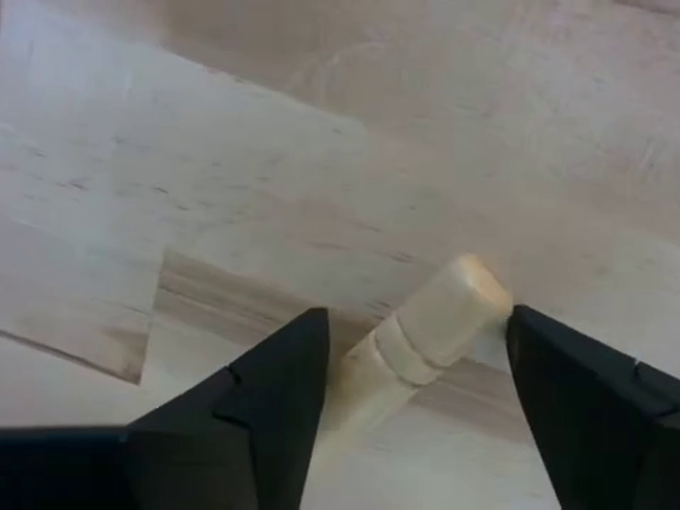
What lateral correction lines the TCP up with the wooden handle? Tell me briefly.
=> Around 0.2cm to the left.
